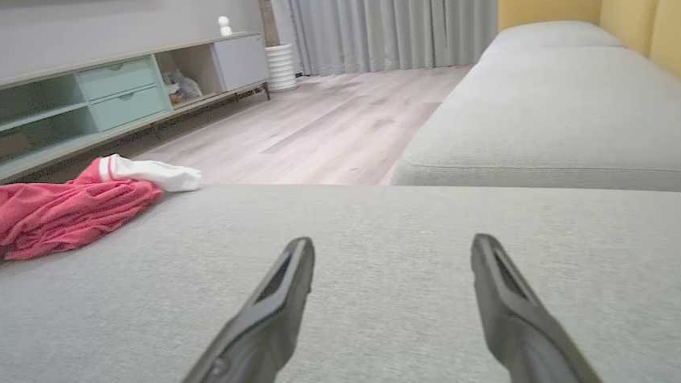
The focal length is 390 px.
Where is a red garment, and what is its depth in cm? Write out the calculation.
Position in the image: (43, 218)
Opposite edges: (9, 185), (30, 258)
Size in the image = sqrt((30 - 9)^2 + (258 - 185)^2) = 76 px
Physical size: about 8.0 cm
Distance = focal length * physical size / size in the image = 390 * 8.0 / 76 = 41.1 cm
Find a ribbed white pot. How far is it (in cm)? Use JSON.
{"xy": [280, 52], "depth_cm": 317.4}
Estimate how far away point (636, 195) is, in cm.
38.5
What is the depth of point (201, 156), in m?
1.962
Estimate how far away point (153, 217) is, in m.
0.463
